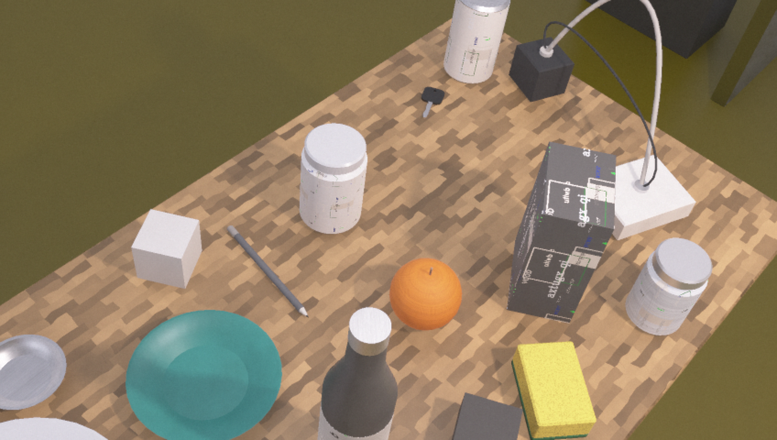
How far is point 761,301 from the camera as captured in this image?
191.9cm

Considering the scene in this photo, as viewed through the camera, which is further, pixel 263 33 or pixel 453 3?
pixel 453 3

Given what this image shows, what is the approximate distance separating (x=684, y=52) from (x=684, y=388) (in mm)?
1071

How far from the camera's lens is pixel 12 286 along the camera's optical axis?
174.7 centimetres

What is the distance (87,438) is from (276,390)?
170mm

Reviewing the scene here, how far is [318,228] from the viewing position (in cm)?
95.5

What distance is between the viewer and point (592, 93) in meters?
1.164

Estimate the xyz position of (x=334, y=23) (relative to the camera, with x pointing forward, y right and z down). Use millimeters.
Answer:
(2383, -146, -535)

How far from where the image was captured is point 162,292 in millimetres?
894

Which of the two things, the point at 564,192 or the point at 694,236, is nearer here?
the point at 564,192

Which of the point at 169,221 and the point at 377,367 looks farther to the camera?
the point at 169,221

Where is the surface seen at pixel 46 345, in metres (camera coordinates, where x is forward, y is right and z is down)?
(0.829, -0.324, 0.118)

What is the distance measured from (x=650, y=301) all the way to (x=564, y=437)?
0.167 meters

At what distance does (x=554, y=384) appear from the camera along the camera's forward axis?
2.734 ft

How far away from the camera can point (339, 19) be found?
2395 mm

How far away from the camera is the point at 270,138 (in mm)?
1049

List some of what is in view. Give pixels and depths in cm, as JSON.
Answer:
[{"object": "bowl", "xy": [29, 370], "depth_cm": 81.9}, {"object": "jar", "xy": [333, 178], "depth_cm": 89.3}]

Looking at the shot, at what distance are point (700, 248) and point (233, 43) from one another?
1.655 metres
